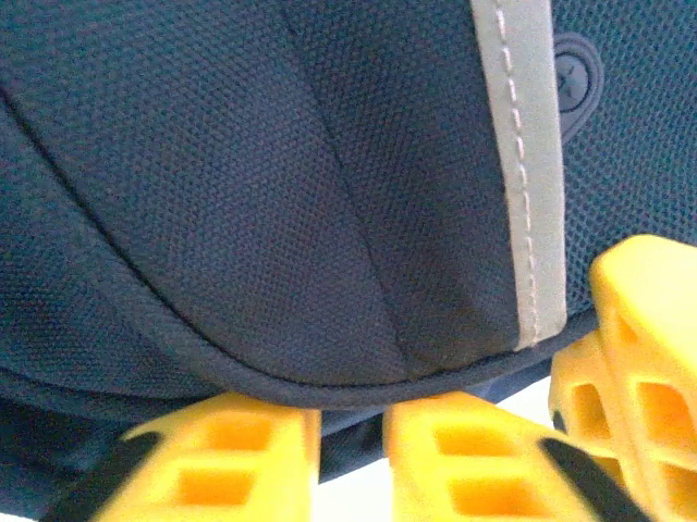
Relative to the camera, the bag at (273, 196) sits at a depth of 6.2cm.
Pixel (335, 154) lies at a distance from the bag at (273, 196) of about 1.1cm.
Pixel (472, 250) lies at roughly 7.0cm from the camera.
Measured in 3D, the distance from pixel (546, 464) to pixel (246, 37) is 7.2cm.
Looking through the camera, pixel (546, 464) is about 5.9cm away.
The depth of pixel (335, 154) is 6.3cm.
